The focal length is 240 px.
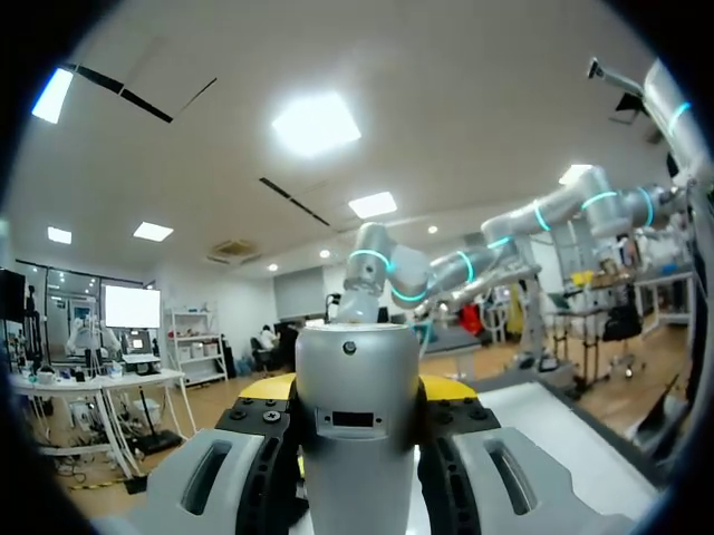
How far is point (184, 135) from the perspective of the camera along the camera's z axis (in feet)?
4.364

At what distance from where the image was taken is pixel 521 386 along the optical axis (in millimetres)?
533

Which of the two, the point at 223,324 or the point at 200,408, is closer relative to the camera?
the point at 200,408

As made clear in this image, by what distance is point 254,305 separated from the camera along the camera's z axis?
559.6 centimetres

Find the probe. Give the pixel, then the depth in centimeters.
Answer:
(357, 436), 7.7 centimeters

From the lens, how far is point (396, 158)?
2375 millimetres

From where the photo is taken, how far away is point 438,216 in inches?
155.18

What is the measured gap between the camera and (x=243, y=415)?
0.230ft

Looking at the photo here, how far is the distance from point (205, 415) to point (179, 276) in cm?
306.8

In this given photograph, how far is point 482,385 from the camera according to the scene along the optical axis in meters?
0.655

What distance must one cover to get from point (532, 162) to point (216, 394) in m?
5.968

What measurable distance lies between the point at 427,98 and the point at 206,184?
2403mm

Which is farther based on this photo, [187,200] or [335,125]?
[187,200]

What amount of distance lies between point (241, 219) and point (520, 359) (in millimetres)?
3921

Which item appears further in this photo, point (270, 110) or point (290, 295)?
point (290, 295)

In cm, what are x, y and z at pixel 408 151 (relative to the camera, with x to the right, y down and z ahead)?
(49.8, -134.0, 225.7)

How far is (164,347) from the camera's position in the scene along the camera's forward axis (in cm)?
313.8

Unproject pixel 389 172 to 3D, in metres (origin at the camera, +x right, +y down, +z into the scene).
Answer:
(0.329, -1.243, 2.636)
